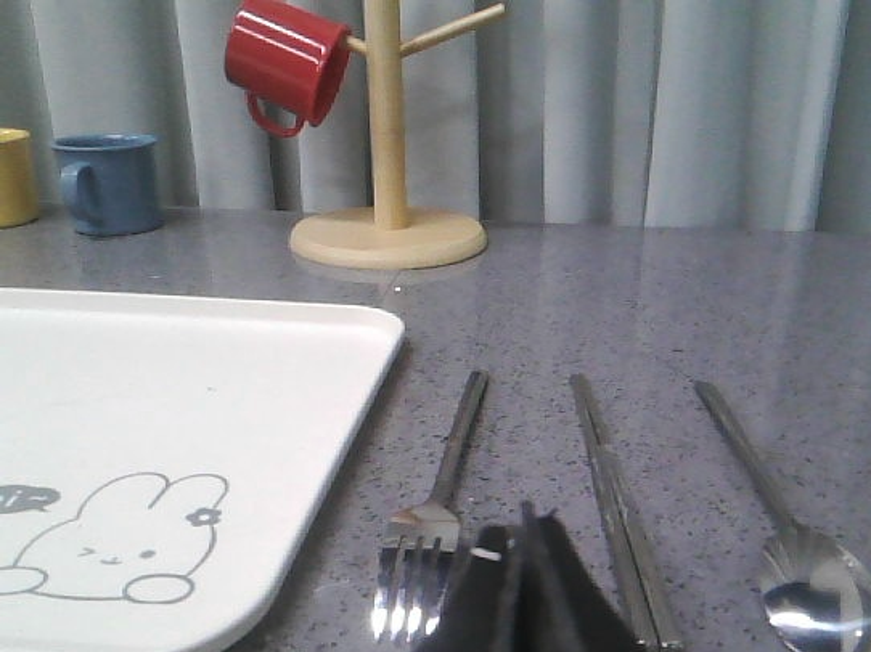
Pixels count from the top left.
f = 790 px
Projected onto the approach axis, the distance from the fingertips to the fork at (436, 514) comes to 138mm.
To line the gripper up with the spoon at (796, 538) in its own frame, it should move 95mm right and 81mm down.
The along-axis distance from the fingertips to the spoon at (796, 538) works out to 140mm.
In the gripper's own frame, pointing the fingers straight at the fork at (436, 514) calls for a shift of 29mm left and 72mm down.
